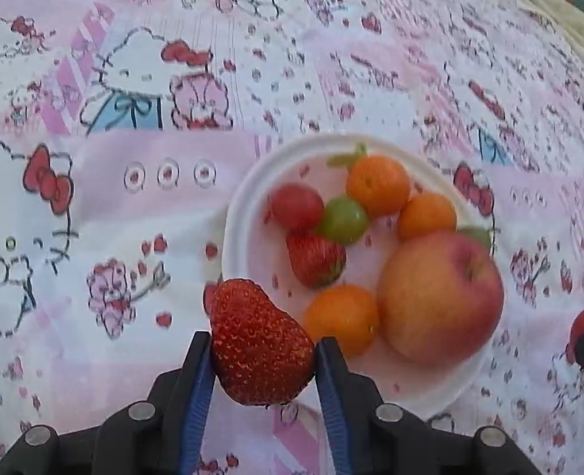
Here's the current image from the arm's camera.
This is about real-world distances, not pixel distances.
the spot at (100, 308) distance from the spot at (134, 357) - 0.035 metres.
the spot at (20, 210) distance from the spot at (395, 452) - 0.228 metres.
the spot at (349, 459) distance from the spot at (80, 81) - 0.277 metres.
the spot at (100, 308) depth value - 0.167 metres.
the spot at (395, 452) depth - 0.062 metres.
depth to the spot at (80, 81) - 0.211 metres.
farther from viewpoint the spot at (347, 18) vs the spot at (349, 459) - The spot at (347, 18).
